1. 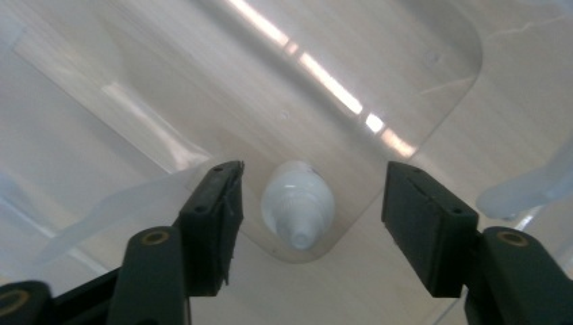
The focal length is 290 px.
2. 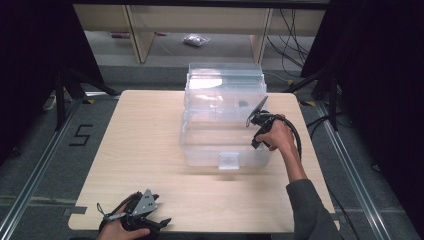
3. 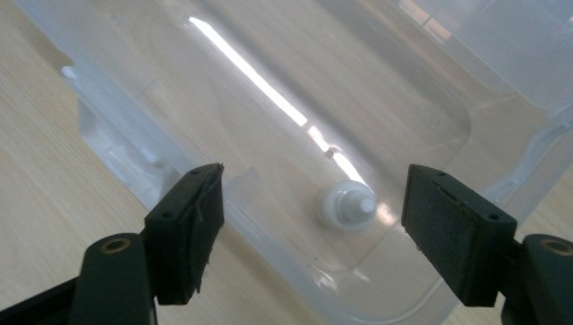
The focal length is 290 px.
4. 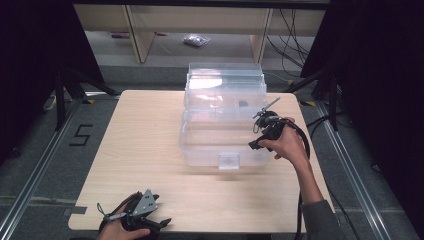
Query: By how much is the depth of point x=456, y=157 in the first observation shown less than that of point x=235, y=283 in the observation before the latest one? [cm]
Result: 3.9 centimetres
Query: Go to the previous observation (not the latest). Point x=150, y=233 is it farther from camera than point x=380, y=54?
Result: No
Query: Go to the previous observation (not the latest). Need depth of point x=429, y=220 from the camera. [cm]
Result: 8.7 centimetres
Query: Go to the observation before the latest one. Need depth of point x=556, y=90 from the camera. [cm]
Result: 24.1 centimetres
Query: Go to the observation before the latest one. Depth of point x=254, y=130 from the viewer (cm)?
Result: 23.0 centimetres
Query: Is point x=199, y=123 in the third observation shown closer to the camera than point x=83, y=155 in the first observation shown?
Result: No
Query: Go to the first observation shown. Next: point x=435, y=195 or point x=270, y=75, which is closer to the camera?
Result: Point x=435, y=195
